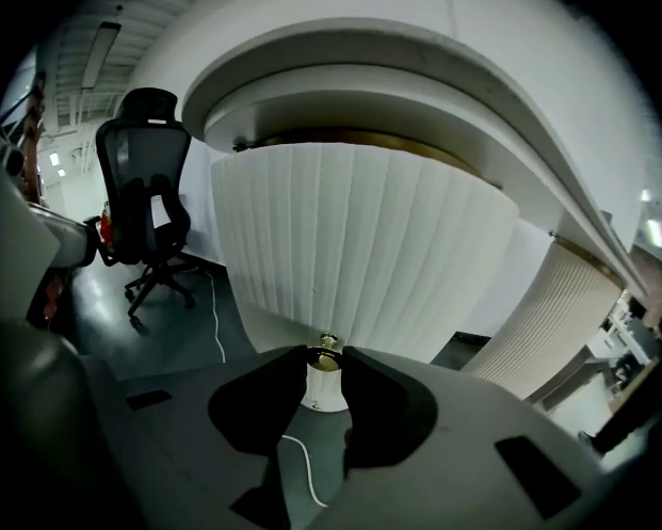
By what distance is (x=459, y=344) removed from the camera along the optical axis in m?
0.688

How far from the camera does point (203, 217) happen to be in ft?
2.939

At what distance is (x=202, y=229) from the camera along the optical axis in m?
0.951

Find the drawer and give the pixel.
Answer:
[352,236]

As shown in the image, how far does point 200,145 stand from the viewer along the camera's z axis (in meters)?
0.662

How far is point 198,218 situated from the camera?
0.913 meters
